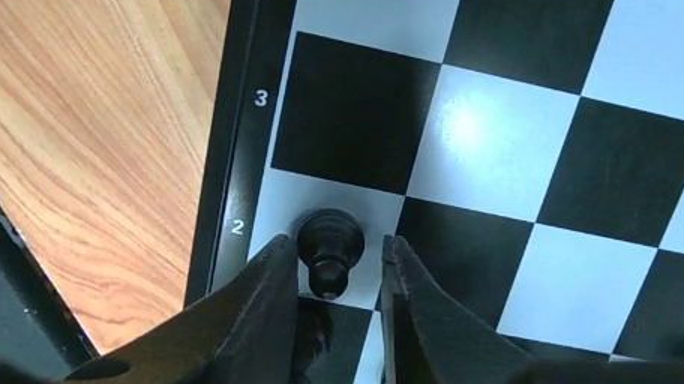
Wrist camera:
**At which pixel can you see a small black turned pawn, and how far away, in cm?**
(x=330, y=245), 14.7 centimetres

